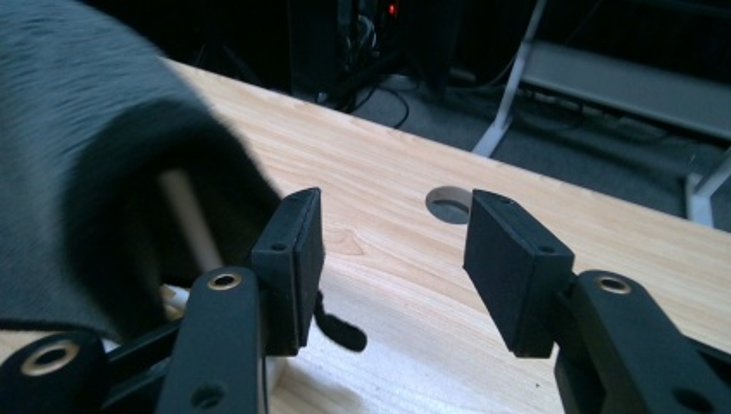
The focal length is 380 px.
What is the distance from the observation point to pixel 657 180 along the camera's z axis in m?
1.411

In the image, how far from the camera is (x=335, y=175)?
35.8 centimetres

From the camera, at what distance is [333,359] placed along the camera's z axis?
230 millimetres

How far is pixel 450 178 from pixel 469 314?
0.483 ft

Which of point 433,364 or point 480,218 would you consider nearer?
point 480,218

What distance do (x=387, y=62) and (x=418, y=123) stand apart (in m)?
0.426

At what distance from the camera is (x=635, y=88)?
127.3cm

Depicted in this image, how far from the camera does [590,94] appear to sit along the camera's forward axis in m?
1.353

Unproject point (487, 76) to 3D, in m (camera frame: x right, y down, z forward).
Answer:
(0.600, -0.638, 1.837)

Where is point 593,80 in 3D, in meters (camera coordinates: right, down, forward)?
(0.813, -0.449, 1.321)

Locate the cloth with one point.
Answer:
[85,156]

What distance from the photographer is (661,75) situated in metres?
1.215

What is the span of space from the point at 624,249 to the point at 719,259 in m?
0.073

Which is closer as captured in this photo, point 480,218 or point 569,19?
point 480,218

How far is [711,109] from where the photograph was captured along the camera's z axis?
3.948 feet

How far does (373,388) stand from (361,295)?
6.4 centimetres

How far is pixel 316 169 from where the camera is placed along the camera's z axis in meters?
0.363

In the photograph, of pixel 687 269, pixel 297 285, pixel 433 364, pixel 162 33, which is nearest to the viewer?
pixel 297 285
